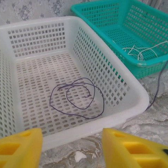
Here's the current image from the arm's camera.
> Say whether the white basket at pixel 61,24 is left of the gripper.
yes
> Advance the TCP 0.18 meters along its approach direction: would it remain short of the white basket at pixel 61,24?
yes
